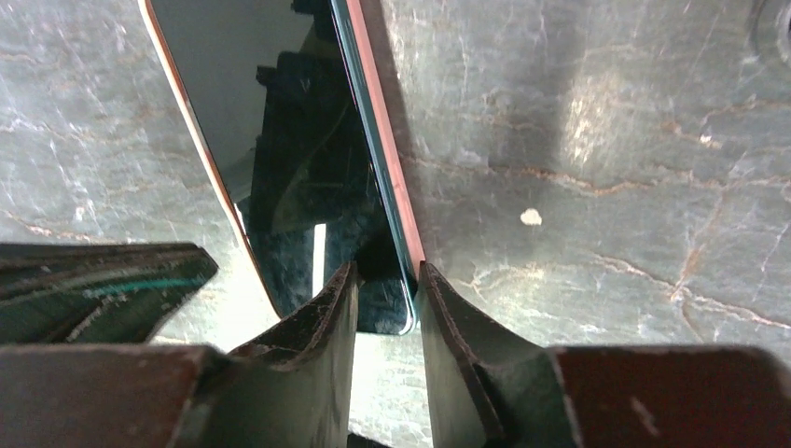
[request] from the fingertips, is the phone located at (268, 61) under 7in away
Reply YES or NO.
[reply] YES
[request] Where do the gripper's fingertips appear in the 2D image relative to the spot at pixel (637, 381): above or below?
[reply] above
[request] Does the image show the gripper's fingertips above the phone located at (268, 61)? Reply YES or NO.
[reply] NO
